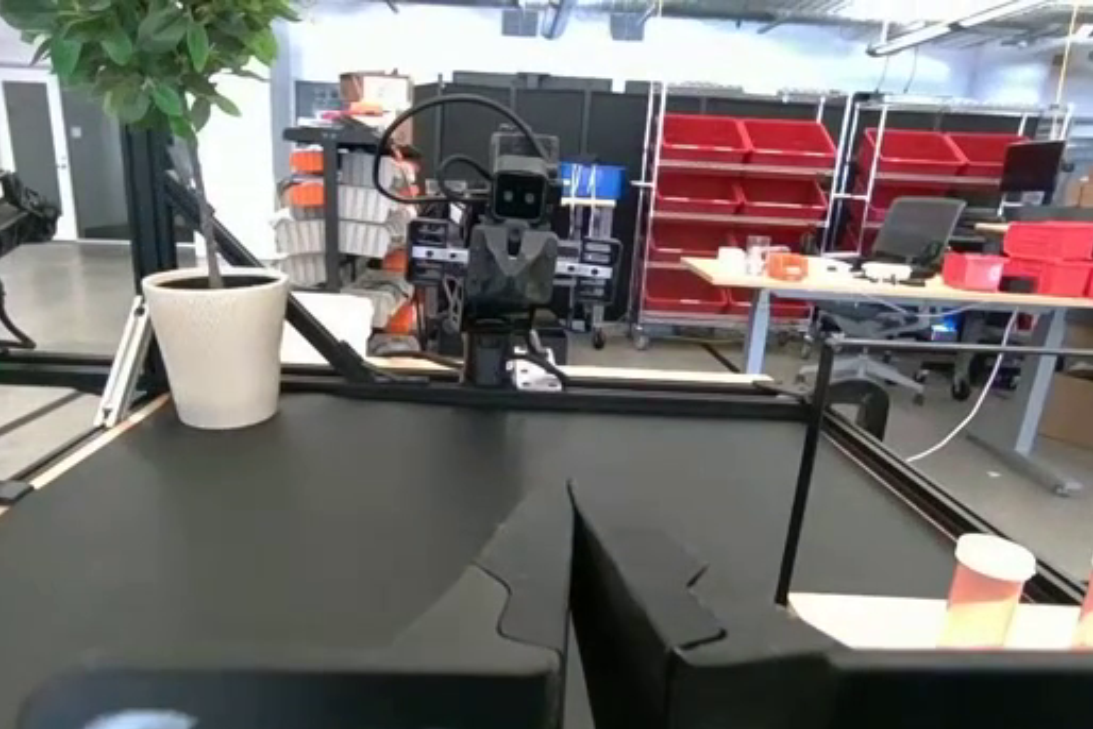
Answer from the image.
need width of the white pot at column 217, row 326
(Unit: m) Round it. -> 0.10 m
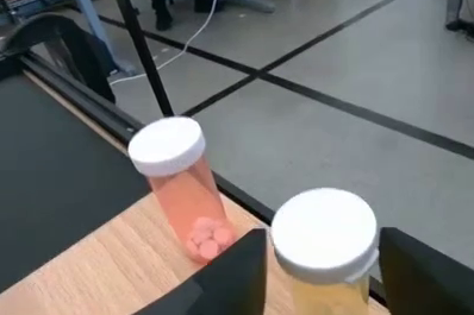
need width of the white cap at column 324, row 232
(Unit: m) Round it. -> 0.03 m
